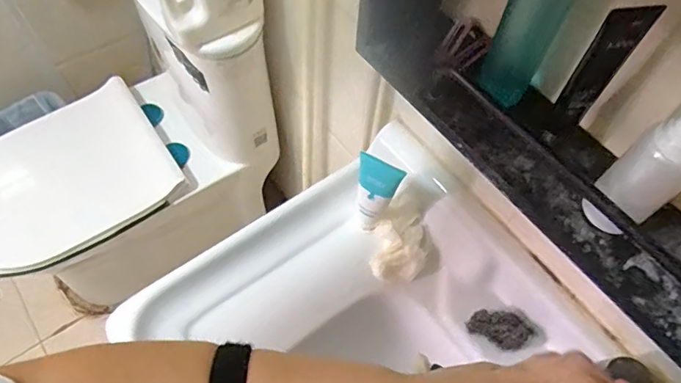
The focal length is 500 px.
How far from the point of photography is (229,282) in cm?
67.8

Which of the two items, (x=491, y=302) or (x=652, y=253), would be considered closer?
(x=652, y=253)

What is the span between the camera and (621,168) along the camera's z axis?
35.8 centimetres

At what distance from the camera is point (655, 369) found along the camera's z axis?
0.55 metres

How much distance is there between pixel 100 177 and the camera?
1.14 meters

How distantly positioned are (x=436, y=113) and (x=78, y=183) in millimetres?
962

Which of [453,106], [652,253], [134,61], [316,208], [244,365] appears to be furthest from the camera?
[134,61]

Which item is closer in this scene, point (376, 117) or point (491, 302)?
point (491, 302)

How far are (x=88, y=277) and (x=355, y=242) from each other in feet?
2.92

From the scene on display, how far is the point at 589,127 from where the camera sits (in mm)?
444

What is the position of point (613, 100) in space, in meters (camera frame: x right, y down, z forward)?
(0.225, -0.075, 0.409)

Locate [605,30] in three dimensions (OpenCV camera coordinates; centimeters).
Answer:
(17.3, -10.5, 32.5)

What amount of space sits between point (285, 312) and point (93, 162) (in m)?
0.72

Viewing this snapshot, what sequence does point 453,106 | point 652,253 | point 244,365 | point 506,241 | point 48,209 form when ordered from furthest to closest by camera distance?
point 48,209
point 506,241
point 453,106
point 652,253
point 244,365

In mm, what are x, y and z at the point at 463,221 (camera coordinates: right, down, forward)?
(167, 41, 674)

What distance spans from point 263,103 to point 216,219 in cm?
38.4

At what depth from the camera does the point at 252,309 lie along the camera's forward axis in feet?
2.24

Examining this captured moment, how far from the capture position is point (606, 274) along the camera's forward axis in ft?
1.24

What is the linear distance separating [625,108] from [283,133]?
0.86 m

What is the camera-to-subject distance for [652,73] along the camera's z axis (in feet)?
1.21

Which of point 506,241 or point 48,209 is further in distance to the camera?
point 48,209

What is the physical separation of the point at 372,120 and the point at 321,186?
0.13 metres

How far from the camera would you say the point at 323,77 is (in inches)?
34.72
